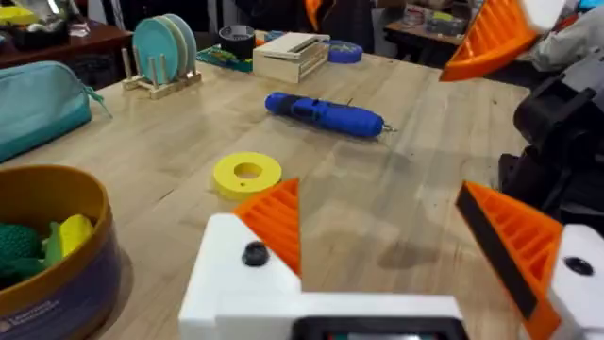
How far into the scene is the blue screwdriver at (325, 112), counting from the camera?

approx. 56.3 cm

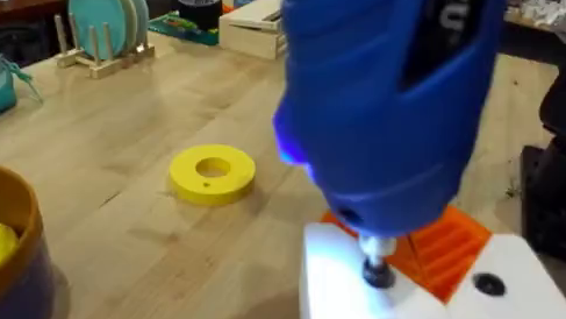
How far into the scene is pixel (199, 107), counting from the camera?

approx. 58.4 cm

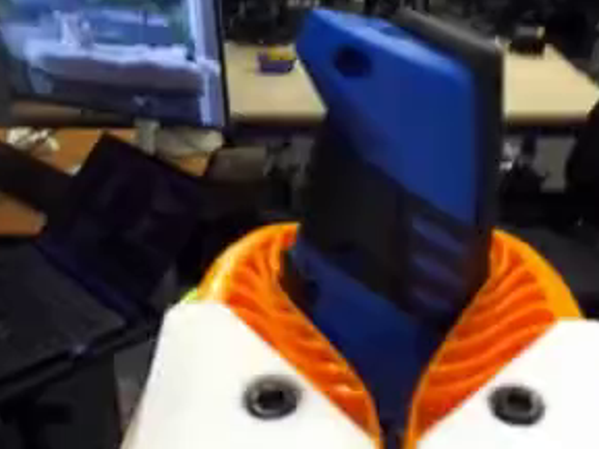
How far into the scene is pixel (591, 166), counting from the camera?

approx. 205.7 cm

